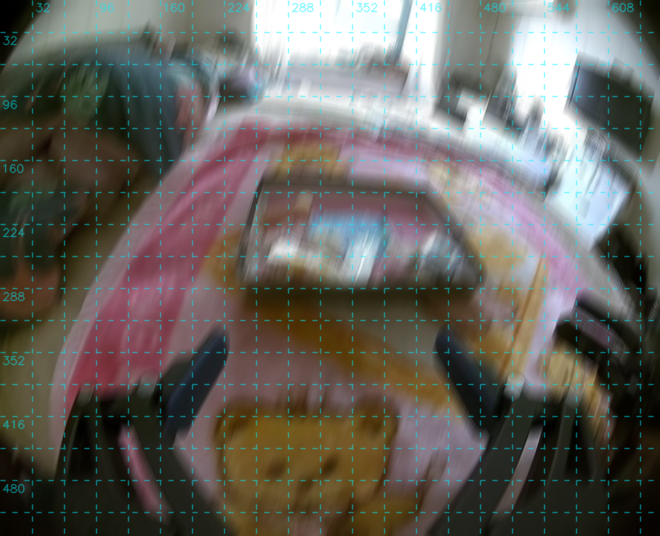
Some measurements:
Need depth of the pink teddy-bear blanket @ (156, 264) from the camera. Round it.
28 cm
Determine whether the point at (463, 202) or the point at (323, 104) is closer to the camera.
the point at (463, 202)
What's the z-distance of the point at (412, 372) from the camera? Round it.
22 cm
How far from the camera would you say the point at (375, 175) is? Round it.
52 cm
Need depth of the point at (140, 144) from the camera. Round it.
30 cm
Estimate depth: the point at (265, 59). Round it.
182 cm
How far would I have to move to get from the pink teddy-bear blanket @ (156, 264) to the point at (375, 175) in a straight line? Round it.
45 cm
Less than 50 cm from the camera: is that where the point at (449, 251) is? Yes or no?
yes
